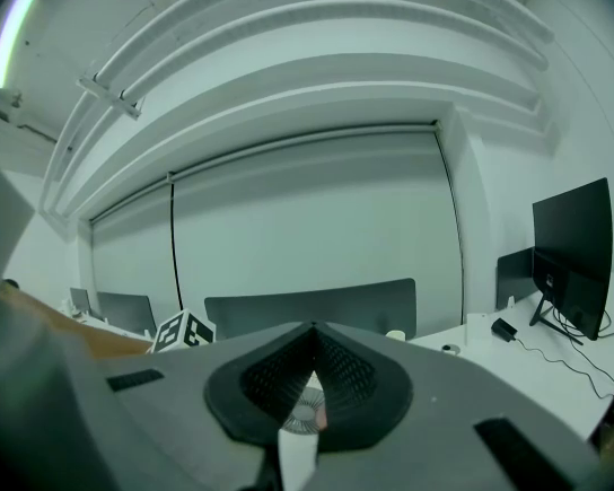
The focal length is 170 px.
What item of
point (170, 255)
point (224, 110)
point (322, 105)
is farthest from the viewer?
point (170, 255)

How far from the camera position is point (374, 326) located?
53.5cm

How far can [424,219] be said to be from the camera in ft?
2.43

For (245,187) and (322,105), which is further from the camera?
(245,187)

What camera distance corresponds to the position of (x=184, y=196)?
0.96m

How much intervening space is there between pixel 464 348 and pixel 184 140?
1.54 m

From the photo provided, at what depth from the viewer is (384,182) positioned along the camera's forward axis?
774 millimetres

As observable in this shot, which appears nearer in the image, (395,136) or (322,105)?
(322,105)

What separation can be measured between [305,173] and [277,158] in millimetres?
186

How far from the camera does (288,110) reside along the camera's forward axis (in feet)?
2.15

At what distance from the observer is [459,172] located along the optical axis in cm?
63.4

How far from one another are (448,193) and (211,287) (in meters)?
1.43

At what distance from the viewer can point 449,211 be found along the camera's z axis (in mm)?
717

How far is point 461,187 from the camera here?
64.9 centimetres

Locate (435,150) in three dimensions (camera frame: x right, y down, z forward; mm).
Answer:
(707, -532, 726)

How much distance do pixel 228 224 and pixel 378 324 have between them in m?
0.87

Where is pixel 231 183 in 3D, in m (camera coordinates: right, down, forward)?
(-0.431, -0.351, 0.906)

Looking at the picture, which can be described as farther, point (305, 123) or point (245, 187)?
point (245, 187)

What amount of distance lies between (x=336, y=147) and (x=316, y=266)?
0.63m

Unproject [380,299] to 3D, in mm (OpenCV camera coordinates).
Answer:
(247, 184, 529)

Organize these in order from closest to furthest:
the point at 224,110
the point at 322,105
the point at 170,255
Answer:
the point at 322,105
the point at 224,110
the point at 170,255

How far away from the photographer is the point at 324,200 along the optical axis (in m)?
0.82

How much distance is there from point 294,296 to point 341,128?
0.87m
